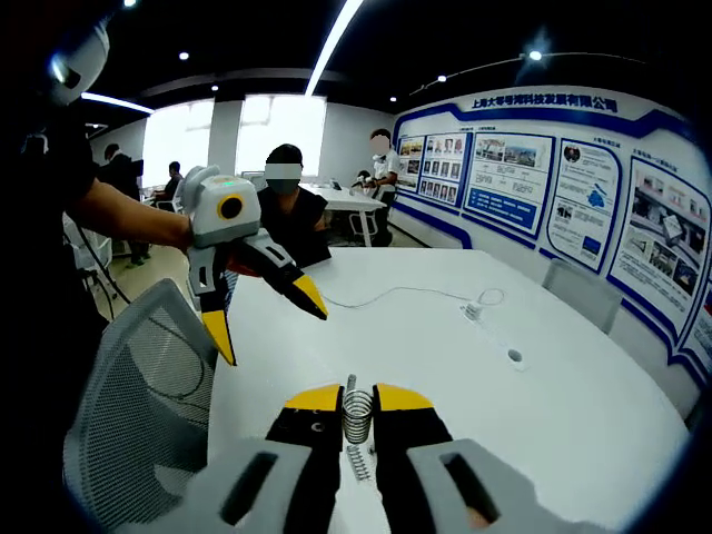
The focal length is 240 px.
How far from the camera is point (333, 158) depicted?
4238 millimetres

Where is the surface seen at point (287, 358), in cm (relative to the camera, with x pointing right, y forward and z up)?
(-12.6, 37.9, -14.5)

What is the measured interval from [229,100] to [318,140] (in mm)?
2103

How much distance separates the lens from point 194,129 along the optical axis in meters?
3.057

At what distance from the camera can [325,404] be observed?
0.082 meters

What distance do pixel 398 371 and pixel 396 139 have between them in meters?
4.921

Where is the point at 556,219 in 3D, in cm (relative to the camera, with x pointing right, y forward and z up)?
(178.3, 152.8, 50.6)

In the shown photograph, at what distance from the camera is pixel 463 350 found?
443 millimetres

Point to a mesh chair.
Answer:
[146, 413]

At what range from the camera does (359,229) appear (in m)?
2.579

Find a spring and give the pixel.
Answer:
(356, 415)

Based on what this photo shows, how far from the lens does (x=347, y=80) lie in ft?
10.120

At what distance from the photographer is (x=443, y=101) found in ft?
8.928

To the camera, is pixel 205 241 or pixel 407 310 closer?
pixel 205 241

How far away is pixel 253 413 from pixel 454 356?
37.9 cm

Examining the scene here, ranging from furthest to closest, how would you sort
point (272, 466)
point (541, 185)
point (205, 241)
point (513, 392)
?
point (541, 185) > point (513, 392) > point (205, 241) > point (272, 466)

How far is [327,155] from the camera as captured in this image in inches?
164.58

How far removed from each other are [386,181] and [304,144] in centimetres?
245.3

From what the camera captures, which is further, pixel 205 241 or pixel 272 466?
pixel 205 241
